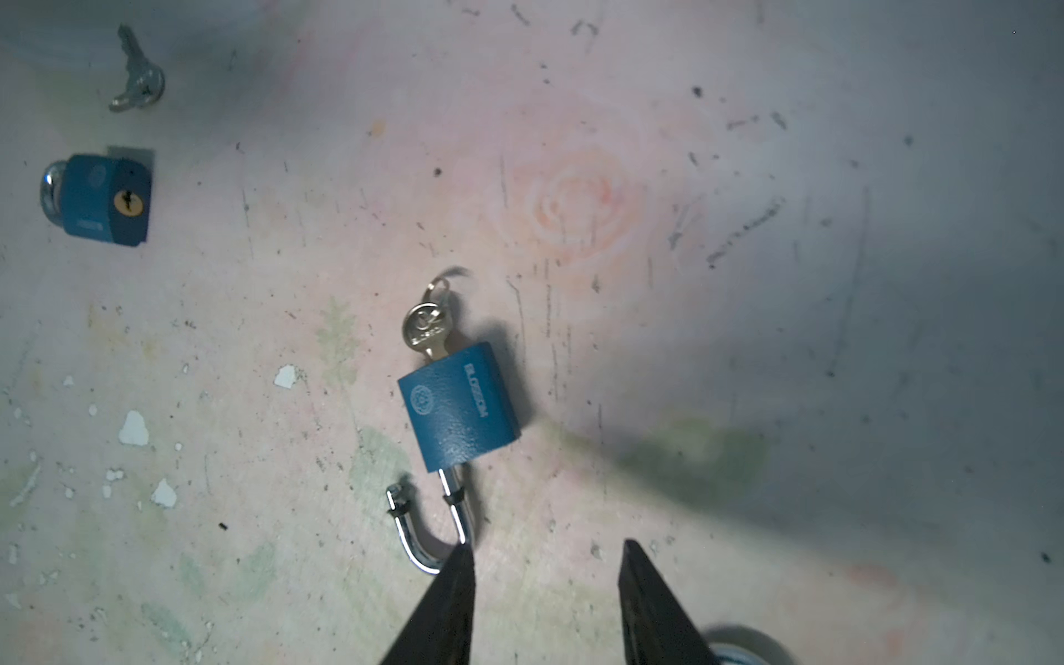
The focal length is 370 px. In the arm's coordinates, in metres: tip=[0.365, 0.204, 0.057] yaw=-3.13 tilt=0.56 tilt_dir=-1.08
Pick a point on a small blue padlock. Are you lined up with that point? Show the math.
Small blue padlock: at (456, 398)
Spot straight below the gripper: (569, 500)
Error right in the image ≈ -0.037 m
Error up in the image ≈ 0.034 m
Image right, in the arm's axes = (cos(yaw), sin(yaw)) = (cos(-3.13), sin(-3.13)) = (-1.000, -0.012)
Image up, in the arm's axes = (-sin(yaw), cos(yaw)) = (0.012, -1.000)
Move = error right × image right + error up × image up = -0.037 × (-1.000, -0.012) + 0.034 × (0.012, -1.000) = (0.037, -0.034) m
New position = tip + move = (0.365, 0.204) + (0.037, -0.034) = (0.402, 0.170) m
Distance to move = √(0.037² + (-0.034)²) = 0.050 m
Lined up (within 0.02 m)? 0.050 ≥ 0.02, so no
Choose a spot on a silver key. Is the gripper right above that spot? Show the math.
Silver key: at (146, 81)
Spot straight below the gripper: (569, 500)
Error right in the image ≈ -0.205 m
Error up in the image ≈ 0.172 m
Image right, in the arm's axes = (cos(yaw), sin(yaw)) = (cos(-3.13), sin(-3.13)) = (-1.000, -0.012)
Image up, in the arm's axes = (-sin(yaw), cos(yaw)) = (0.012, -1.000)
Move = error right × image right + error up × image up = -0.205 × (-1.000, -0.012) + 0.172 × (0.012, -1.000) = (0.207, -0.170) m
New position = tip + move = (0.365, 0.204) + (0.207, -0.170) = (0.572, 0.034) m
Distance to move = √(0.207² + (-0.170)²) = 0.268 m
Lined up (within 0.02 m)? 0.268 ≥ 0.02, so no
